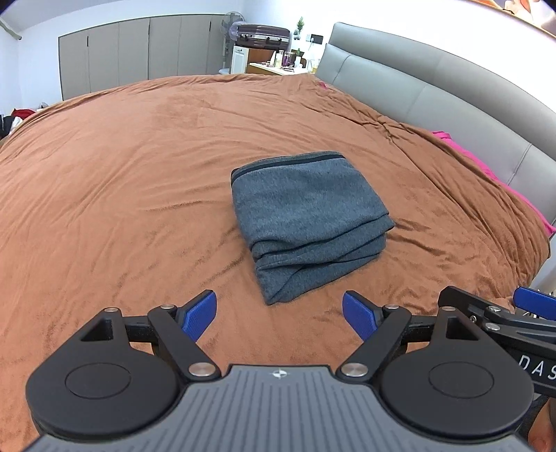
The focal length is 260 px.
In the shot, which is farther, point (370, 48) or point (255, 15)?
point (255, 15)

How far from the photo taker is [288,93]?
1.126 metres

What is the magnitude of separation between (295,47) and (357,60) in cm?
92.7

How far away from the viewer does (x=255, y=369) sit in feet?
0.200

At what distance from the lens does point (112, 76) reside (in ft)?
7.403

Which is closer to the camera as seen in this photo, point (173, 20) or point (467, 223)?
point (467, 223)

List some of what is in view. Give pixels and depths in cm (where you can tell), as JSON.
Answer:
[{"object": "suitcase", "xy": [260, 35], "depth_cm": 185.0}, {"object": "grey pants", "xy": [305, 216]}, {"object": "grey padded headboard", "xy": [434, 87], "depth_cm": 97.6}, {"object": "brown bedspread", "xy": [121, 191], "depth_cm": 44.2}]

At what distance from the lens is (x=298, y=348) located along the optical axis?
25.3 cm

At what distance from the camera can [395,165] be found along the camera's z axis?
0.705 meters

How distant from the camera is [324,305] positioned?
29.8cm

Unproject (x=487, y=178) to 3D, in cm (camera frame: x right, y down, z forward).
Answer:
(68.4, -17.1, 63.2)

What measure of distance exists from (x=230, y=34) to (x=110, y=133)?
104.56 inches

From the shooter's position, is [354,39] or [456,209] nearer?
[456,209]

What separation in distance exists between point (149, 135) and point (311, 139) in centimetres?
46.4

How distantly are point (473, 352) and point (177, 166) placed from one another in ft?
1.889

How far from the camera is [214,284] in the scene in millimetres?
307

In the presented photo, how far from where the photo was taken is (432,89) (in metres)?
0.984

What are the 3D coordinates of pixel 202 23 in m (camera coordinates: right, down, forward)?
(-0.932, -2.585, 2.391)
